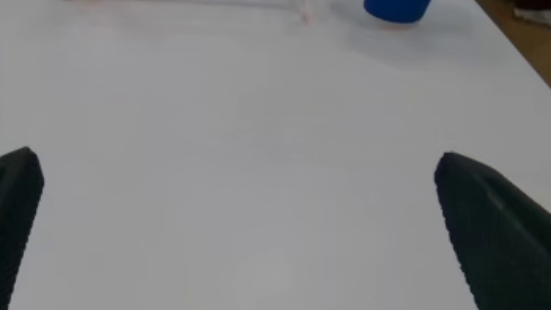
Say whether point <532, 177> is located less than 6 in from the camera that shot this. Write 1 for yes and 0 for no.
0
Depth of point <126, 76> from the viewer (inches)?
15.9
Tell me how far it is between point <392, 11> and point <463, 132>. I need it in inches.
6.6
